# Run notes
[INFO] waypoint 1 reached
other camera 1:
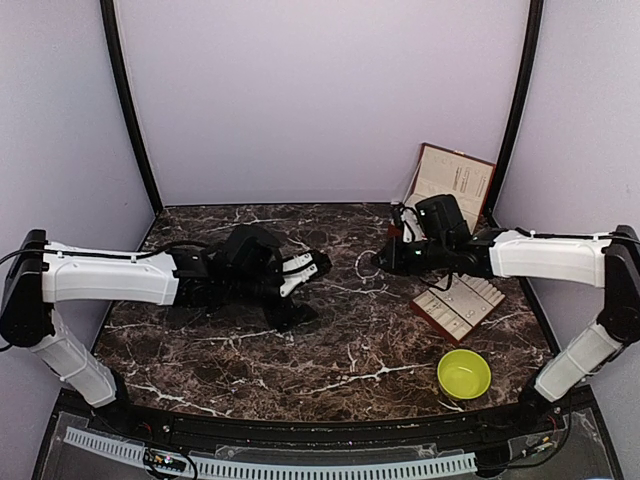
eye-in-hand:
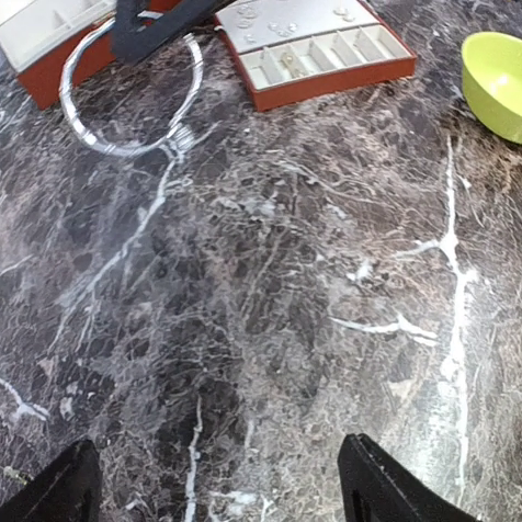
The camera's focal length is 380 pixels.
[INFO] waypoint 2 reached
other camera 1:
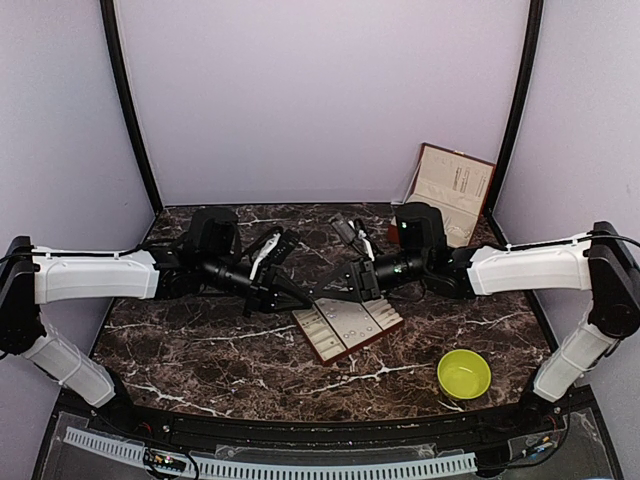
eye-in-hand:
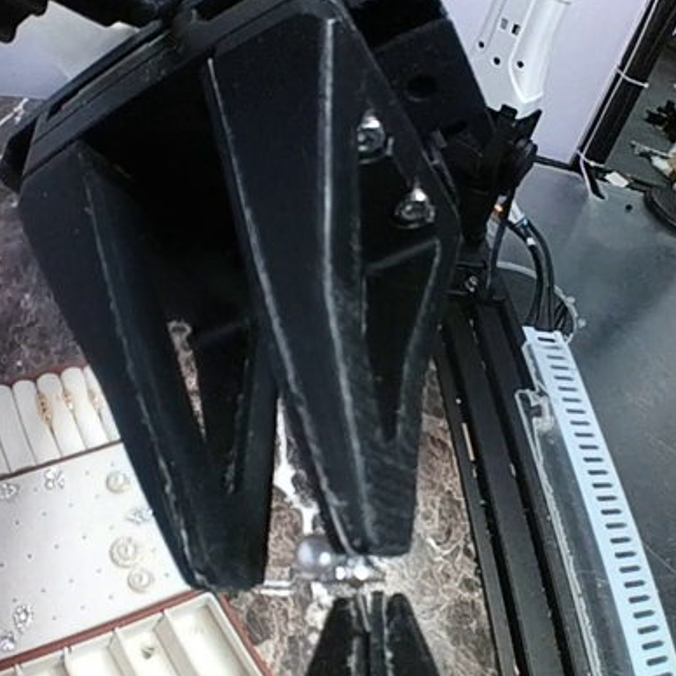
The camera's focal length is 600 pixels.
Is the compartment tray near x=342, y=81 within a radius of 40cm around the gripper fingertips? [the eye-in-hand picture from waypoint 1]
yep
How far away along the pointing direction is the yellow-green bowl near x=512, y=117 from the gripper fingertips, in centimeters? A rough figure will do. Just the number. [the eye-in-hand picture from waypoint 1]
17
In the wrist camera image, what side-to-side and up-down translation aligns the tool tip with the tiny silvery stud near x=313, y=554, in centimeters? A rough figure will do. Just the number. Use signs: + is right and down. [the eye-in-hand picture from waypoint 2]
[-1, -2]
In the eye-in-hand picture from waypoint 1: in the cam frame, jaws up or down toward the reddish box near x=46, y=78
up
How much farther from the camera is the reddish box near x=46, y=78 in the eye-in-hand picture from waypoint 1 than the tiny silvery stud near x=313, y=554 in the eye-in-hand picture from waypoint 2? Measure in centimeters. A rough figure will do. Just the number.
27
